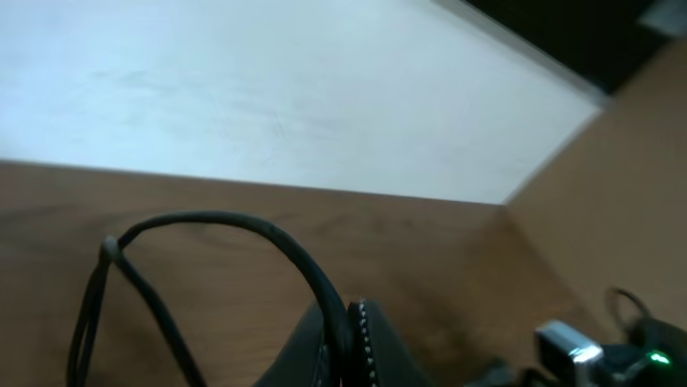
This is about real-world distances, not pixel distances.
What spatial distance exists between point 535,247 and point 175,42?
97.8cm

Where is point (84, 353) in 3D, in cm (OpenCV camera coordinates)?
(-24.1, 14.7, 31.8)

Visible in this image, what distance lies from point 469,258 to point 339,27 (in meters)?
0.547

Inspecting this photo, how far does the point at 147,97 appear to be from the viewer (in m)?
0.417

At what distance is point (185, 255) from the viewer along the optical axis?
43.6 centimetres

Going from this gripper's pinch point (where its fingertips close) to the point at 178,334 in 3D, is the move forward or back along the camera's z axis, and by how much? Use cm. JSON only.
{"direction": "forward", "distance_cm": 27.2}

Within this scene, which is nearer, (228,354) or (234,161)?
(228,354)

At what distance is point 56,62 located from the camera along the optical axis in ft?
1.168

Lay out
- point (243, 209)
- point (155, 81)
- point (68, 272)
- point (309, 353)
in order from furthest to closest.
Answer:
point (243, 209) > point (155, 81) > point (68, 272) > point (309, 353)

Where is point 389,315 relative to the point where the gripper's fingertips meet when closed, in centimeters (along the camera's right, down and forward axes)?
(6.7, 15.2, 43.6)

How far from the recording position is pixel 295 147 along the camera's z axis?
56.9 centimetres

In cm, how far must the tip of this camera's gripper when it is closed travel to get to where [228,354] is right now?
34.1

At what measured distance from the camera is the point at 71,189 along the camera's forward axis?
0.422m

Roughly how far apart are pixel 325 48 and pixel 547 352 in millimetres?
416

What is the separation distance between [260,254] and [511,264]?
24.52 inches

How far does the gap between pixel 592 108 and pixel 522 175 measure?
0.751ft

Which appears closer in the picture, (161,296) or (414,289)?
(161,296)

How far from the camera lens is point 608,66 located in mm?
772

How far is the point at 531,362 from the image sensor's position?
0.613 meters

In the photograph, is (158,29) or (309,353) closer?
(309,353)

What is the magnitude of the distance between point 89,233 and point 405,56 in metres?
0.473

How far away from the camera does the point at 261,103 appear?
0.484 metres

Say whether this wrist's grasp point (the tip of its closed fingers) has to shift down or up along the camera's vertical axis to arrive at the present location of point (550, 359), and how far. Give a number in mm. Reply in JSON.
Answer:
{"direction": "down", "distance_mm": 107}

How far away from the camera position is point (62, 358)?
308 mm

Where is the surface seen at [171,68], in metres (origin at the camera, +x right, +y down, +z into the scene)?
(-0.203, -0.146, 0.403)

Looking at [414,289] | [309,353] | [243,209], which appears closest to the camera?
[309,353]

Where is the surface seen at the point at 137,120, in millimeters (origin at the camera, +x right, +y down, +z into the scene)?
(-261, -92, 435)
